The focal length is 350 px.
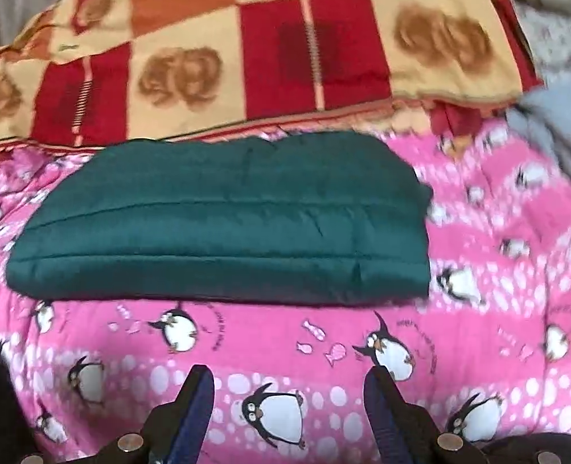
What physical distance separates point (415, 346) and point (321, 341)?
0.082 meters

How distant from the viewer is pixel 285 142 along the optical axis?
424 millimetres

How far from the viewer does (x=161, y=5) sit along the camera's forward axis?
2.132ft

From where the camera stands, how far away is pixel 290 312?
0.310 metres

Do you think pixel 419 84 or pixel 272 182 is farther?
pixel 419 84

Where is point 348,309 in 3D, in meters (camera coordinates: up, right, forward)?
(-0.069, 0.057, 0.305)

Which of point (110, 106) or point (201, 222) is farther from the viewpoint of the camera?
point (110, 106)

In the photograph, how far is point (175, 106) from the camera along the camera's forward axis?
0.675 metres

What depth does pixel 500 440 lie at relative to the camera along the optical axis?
0.198 m

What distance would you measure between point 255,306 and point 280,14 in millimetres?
597

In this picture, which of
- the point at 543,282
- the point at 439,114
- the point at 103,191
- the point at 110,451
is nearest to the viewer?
the point at 110,451

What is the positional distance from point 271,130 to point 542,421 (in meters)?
0.618

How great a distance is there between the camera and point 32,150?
0.652 meters

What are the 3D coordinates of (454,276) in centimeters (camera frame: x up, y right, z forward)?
(-4.0, 17.0, 32.2)

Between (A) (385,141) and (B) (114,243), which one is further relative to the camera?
(A) (385,141)

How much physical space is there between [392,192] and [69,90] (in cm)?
81.3

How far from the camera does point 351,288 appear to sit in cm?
27.5

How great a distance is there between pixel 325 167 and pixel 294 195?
60 millimetres

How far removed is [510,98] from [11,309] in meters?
0.822

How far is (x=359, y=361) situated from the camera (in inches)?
10.66

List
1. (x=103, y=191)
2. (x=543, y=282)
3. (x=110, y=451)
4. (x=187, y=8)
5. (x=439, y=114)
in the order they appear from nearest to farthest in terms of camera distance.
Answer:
(x=110, y=451) → (x=543, y=282) → (x=103, y=191) → (x=439, y=114) → (x=187, y=8)

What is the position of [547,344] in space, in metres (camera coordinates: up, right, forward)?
(-0.093, 0.242, 0.243)

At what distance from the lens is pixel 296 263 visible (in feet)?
0.912
